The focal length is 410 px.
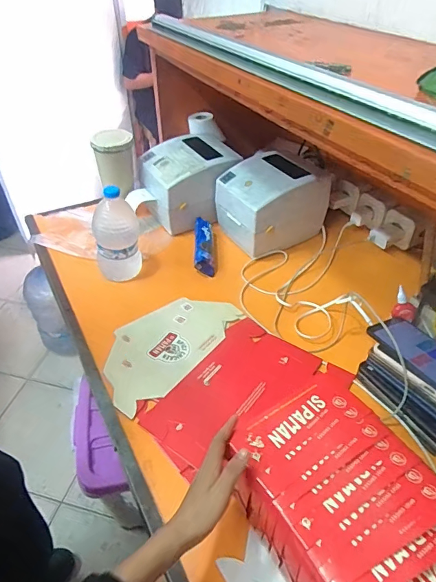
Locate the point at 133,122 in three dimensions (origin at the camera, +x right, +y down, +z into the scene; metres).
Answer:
(-0.548, -1.097, 2.650)

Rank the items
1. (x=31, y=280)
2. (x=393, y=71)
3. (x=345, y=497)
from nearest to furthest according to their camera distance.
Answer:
(x=345, y=497)
(x=393, y=71)
(x=31, y=280)

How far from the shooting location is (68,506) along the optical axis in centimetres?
132.0

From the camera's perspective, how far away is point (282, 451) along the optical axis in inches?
18.04

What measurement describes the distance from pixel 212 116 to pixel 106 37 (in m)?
1.62

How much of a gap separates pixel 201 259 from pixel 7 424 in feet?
3.59

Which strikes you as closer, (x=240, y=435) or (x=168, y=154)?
(x=240, y=435)

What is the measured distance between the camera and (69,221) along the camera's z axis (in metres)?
1.02

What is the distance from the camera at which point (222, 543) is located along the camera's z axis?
0.49m

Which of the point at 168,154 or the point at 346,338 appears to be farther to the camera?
the point at 168,154

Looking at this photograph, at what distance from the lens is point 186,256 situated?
3.155 feet

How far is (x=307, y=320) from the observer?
2.613ft

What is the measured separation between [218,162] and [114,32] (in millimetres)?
1839

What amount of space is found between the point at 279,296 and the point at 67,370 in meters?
1.20

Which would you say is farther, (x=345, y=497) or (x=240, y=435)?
(x=240, y=435)

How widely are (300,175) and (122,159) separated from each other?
415 mm

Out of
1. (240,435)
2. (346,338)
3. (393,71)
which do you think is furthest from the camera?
(346,338)

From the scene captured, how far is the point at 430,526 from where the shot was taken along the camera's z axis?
39.2 cm

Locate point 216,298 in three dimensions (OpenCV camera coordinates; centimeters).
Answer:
(-0.2, 1.5, 86.4)

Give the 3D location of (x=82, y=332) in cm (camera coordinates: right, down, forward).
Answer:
(-25.6, 7.8, 76.8)

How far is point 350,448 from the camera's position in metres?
0.46

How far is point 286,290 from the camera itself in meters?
0.86

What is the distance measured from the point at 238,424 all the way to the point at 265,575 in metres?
0.17
